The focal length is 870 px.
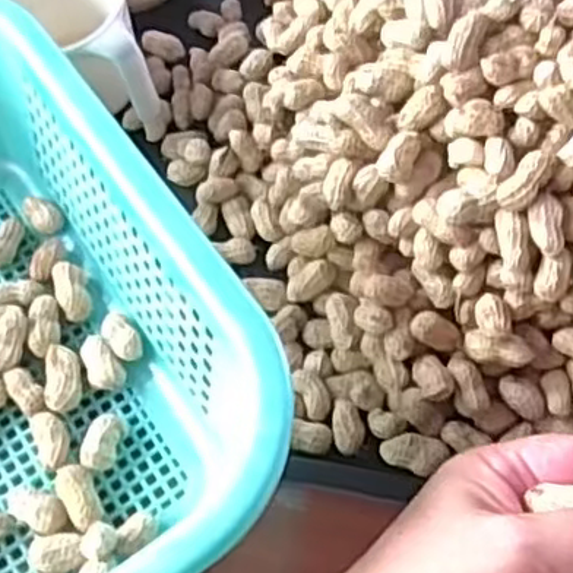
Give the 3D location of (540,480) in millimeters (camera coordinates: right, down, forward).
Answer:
(90, 69, 317)

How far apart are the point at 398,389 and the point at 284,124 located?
0.484 ft

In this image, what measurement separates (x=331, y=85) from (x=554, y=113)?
11.6 cm

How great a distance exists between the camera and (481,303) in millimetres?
383

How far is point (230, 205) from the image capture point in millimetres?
457

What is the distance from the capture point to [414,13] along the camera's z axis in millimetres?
408

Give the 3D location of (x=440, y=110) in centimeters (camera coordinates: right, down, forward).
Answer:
(6.9, -7.9, 38.9)

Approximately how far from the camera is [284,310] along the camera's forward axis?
0.422 m

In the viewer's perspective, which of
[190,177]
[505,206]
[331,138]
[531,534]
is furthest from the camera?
[190,177]

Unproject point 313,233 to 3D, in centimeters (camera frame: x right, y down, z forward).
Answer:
(1.3, -2.6, 41.9)

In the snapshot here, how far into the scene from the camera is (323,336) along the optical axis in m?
0.417

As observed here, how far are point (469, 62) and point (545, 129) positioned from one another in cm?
4.4

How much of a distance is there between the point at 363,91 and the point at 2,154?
19.4 centimetres

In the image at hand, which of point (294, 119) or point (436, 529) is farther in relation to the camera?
point (294, 119)

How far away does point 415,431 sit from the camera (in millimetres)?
389

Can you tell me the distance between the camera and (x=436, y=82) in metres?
0.392

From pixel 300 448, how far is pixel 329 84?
7.00 inches

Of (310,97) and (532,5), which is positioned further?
(310,97)

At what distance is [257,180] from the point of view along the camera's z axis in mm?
462

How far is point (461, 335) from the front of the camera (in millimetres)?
394

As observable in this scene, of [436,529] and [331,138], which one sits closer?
[436,529]

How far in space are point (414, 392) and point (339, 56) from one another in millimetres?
168

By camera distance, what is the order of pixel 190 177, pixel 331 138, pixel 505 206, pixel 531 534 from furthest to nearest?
pixel 190 177 > pixel 331 138 > pixel 505 206 > pixel 531 534
